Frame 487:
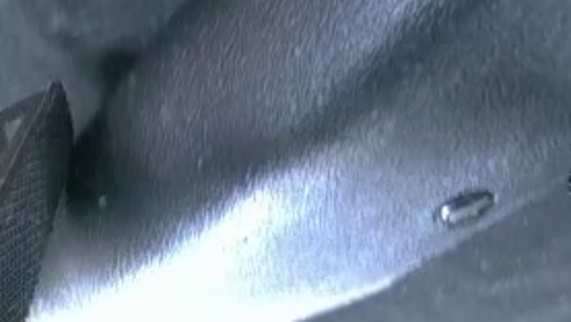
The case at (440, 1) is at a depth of 8.7 centimeters.
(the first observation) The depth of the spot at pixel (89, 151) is 12.2 centimeters.
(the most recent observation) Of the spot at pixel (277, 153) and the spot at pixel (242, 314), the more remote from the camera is the spot at pixel (242, 314).
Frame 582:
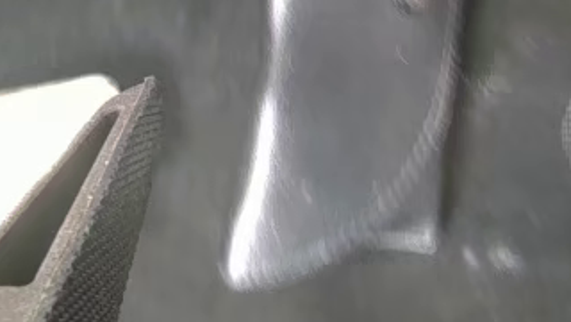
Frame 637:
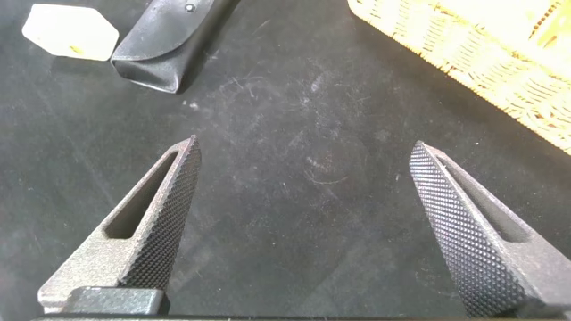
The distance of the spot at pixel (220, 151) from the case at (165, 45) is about 12.8 centimeters.
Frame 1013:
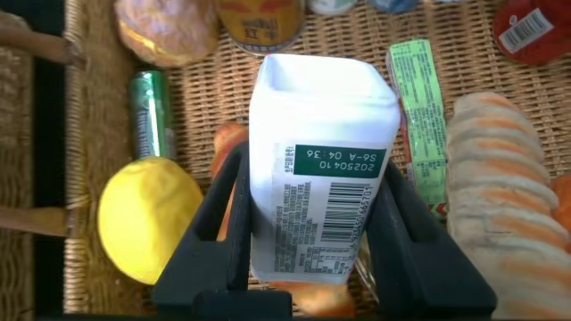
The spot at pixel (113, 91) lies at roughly 21.7 centimeters from the camera.
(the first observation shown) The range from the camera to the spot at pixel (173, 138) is 10.8 centimeters.
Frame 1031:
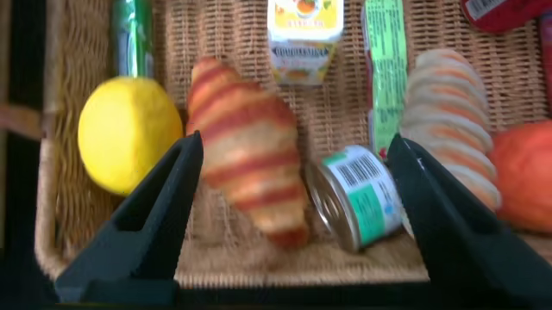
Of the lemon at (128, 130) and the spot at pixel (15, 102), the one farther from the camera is the spot at pixel (15, 102).
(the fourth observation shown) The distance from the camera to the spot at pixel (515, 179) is 15.4 centimeters.
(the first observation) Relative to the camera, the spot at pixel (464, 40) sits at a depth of 9.0 centimeters.
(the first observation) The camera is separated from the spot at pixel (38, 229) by 10.9 centimeters.
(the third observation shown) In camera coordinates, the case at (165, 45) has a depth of 30.0 centimeters.
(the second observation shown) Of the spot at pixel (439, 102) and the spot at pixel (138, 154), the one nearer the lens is the spot at pixel (138, 154).
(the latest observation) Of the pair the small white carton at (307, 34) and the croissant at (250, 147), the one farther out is the croissant.
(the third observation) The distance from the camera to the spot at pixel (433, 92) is 26.3 centimeters.
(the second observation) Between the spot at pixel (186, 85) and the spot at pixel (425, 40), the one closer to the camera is the spot at pixel (425, 40).
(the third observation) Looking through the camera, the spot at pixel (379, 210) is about 24.5 centimeters away.
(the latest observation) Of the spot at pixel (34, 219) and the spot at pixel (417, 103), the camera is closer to the spot at pixel (417, 103).
